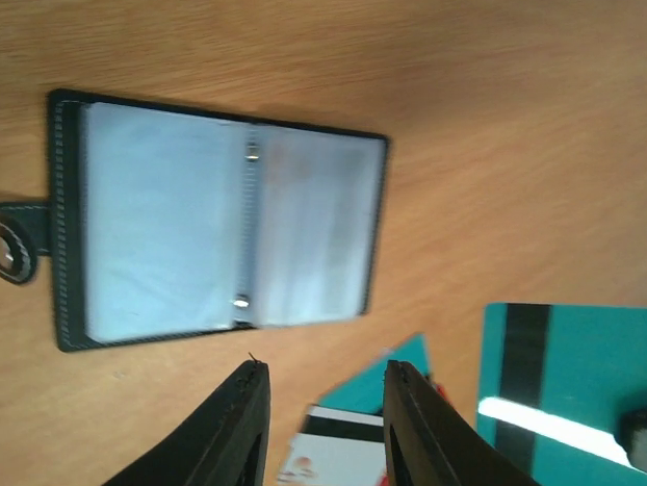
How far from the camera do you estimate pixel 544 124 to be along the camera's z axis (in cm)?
28.7

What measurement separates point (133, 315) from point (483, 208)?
22.3cm

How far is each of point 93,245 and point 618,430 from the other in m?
0.188

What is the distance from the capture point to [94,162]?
0.495ft

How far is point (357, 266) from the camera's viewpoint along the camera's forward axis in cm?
22.2

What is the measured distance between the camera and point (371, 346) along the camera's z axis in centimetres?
25.6

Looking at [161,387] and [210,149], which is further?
[161,387]

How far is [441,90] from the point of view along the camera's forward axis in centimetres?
23.4

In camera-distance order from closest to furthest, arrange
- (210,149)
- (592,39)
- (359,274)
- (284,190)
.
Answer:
1. (210,149)
2. (284,190)
3. (359,274)
4. (592,39)

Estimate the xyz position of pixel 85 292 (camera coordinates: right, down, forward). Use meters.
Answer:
(-0.095, 0.020, 0.162)

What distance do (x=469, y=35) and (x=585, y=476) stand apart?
0.221 meters

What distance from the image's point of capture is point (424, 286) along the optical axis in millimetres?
267

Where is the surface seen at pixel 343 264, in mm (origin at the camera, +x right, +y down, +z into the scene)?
(11, 11, 215)

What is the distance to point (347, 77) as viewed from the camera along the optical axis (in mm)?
203

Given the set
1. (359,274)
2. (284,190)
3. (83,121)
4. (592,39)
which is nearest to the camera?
(83,121)

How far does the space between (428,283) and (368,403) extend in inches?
3.44

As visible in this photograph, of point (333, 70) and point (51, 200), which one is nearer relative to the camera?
point (51, 200)

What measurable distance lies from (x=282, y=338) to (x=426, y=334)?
0.110m

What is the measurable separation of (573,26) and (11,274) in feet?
1.165

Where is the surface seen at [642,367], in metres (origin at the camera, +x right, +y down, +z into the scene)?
(0.089, 0.035, 0.113)

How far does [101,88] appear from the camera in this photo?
0.502ft

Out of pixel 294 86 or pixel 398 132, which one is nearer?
pixel 294 86

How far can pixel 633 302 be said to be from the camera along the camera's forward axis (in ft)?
1.431
